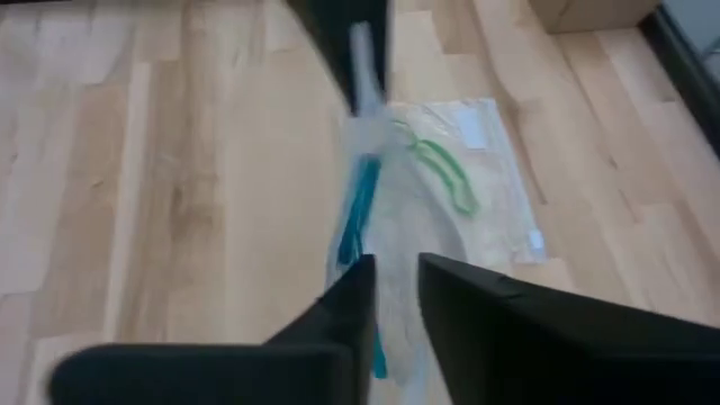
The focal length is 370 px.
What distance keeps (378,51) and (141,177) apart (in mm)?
289

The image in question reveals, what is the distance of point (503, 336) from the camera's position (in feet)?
0.20

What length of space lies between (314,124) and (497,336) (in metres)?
0.30

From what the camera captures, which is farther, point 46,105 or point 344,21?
point 46,105

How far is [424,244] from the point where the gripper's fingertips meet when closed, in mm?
189

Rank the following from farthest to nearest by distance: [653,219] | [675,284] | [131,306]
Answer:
1. [653,219]
2. [675,284]
3. [131,306]

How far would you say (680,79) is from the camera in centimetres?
36.5

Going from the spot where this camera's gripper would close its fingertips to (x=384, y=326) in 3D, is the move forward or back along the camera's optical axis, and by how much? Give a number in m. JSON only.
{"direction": "forward", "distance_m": 0.158}

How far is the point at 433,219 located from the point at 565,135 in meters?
0.16

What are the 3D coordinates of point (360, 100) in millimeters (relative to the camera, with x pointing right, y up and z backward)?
(0, 27, -93)

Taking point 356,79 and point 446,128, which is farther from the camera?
point 446,128

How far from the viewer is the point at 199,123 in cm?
33.0

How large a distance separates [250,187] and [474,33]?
0.28m

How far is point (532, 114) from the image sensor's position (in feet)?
1.14

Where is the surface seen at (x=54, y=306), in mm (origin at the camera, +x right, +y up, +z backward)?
(-224, -74, -263)

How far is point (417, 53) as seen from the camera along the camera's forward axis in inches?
14.66

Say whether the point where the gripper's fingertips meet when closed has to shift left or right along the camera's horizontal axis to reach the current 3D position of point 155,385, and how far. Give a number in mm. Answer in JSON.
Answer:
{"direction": "left", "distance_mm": 32}

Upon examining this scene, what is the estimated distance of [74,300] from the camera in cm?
26.6

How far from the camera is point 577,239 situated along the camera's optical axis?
0.985ft

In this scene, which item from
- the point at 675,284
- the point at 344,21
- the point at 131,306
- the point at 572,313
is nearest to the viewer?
the point at 572,313

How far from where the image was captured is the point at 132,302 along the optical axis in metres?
0.27

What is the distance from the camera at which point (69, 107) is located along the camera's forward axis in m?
0.33

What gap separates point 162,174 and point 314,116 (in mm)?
141

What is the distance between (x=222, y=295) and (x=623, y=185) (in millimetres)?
353

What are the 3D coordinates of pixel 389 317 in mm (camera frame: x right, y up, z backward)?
(21, -84, -270)

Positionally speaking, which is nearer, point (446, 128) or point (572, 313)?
point (572, 313)

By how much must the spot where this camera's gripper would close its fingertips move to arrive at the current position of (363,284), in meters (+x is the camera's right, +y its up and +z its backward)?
(-0.010, 0.000, 0.024)
